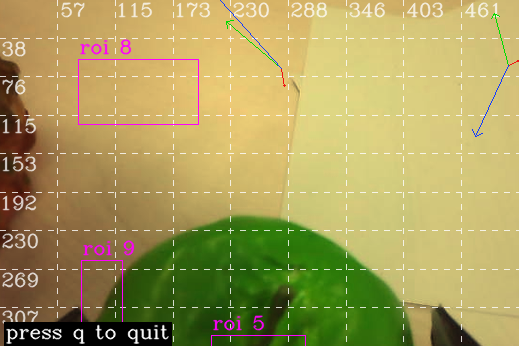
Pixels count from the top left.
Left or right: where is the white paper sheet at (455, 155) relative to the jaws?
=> The white paper sheet at (455, 155) is positioned to the gripper's right.
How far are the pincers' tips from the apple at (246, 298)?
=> Straight-line range from the fingertips to the apple at (246, 298): 0.4 inches.
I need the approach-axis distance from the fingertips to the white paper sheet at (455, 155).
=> Along where the gripper points, the separation between its tips and the white paper sheet at (455, 155) is 4.7 inches.
